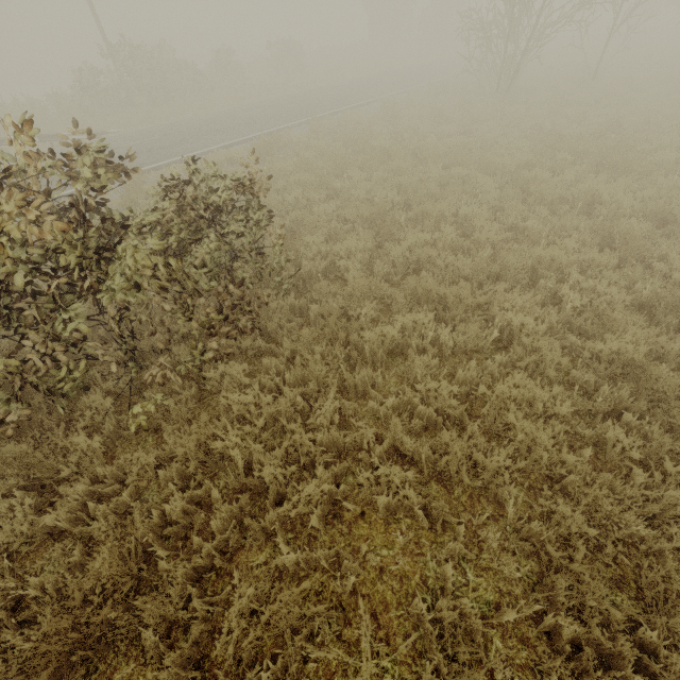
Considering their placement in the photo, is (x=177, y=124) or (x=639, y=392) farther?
(x=177, y=124)

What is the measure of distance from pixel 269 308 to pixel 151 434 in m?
2.29

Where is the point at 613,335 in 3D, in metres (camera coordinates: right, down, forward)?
(3.48, -0.06, 4.32)

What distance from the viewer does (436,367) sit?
4.43 m

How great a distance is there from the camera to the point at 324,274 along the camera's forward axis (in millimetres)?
6590

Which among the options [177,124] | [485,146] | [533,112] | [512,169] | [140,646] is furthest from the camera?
[177,124]

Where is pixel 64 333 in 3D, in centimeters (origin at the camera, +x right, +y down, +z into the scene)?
(-252, -6, 310)

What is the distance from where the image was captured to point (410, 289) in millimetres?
5586

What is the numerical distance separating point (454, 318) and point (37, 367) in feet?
17.6

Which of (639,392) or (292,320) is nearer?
(639,392)

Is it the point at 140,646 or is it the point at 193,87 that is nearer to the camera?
the point at 140,646

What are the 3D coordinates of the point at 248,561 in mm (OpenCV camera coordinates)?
(-841, 2027, 3111)

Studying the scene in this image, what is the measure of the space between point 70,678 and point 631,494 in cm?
476

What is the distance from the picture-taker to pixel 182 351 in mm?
4633

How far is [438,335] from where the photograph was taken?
4777 mm

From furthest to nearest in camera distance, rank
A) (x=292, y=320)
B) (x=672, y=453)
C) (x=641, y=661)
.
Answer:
(x=292, y=320), (x=672, y=453), (x=641, y=661)

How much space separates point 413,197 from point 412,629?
784 centimetres

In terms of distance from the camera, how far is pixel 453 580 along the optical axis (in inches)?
114

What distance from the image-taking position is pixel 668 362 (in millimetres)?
4363

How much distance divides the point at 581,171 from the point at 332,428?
8965 millimetres

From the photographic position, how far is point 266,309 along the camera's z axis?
17.0 ft

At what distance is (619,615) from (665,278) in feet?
18.2
